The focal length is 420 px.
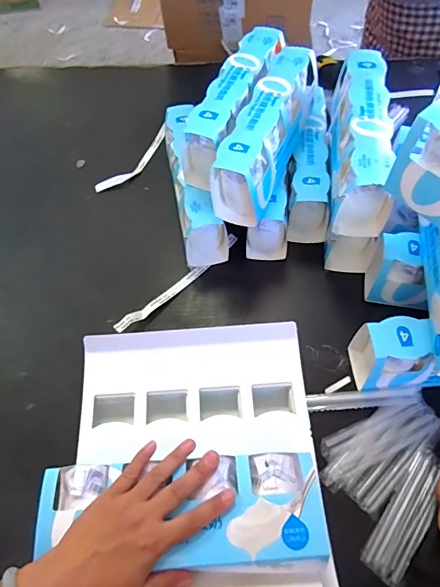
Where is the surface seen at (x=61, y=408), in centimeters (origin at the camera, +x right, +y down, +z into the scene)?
(-21.5, 15.5, 56.5)

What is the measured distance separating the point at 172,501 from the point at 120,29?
8.701ft

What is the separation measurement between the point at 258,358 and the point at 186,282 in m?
0.191

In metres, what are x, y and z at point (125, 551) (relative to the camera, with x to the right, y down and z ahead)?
(-0.081, 0.221, 0.358)

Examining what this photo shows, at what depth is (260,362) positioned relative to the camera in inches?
20.45

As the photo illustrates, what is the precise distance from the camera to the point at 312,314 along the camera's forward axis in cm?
61.5

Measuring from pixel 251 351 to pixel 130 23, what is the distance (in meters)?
2.519

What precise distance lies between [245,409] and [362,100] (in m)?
0.429

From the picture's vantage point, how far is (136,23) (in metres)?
2.417

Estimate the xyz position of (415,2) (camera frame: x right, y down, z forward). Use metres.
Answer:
(0.434, -0.645, 0.925)

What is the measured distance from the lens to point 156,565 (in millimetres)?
373

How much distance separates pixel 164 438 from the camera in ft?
1.593

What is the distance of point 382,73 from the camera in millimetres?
584

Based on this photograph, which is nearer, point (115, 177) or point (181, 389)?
point (181, 389)

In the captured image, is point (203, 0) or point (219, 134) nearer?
point (219, 134)

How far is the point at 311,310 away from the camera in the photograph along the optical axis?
0.617 metres

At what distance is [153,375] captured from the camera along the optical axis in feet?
1.696

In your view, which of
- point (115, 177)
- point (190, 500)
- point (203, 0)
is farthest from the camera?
point (203, 0)

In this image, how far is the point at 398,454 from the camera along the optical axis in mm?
512

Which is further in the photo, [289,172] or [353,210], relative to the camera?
[289,172]

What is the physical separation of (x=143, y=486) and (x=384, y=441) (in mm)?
305

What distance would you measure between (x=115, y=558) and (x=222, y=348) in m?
0.249

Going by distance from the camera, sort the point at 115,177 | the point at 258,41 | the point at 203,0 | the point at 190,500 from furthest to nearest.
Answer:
1. the point at 203,0
2. the point at 115,177
3. the point at 258,41
4. the point at 190,500
